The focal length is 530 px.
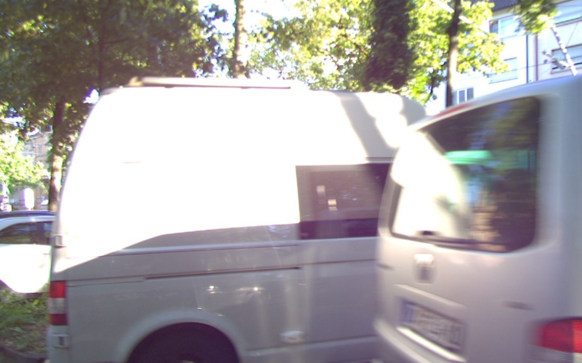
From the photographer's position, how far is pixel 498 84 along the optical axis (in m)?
2.10

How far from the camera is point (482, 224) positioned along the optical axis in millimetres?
1941

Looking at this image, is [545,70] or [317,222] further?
[317,222]

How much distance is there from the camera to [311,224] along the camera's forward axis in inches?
156

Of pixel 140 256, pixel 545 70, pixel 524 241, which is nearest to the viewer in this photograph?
pixel 524 241

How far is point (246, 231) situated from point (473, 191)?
2.05 m

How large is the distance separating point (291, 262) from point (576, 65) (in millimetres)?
2420

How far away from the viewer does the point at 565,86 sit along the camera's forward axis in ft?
5.87

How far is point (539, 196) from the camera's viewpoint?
1662mm

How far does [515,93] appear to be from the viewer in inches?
74.4

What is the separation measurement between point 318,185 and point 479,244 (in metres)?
2.02

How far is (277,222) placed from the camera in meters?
3.87

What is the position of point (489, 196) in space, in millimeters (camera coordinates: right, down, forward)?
(816, 57, 2084)

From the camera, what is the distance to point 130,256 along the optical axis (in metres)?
3.66

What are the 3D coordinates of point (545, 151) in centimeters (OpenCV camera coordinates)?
(87, -10, 173)

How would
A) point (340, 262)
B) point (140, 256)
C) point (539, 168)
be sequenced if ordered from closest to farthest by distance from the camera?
point (539, 168)
point (140, 256)
point (340, 262)

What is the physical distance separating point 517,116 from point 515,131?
0.05 m

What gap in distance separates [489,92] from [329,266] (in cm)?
188

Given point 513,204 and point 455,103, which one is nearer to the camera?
point 513,204

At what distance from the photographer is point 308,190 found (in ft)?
12.8

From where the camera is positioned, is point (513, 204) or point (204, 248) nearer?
point (513, 204)

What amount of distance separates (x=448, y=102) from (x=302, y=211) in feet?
5.38

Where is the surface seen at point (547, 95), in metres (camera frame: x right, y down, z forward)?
(0.89, -0.30, 1.76)
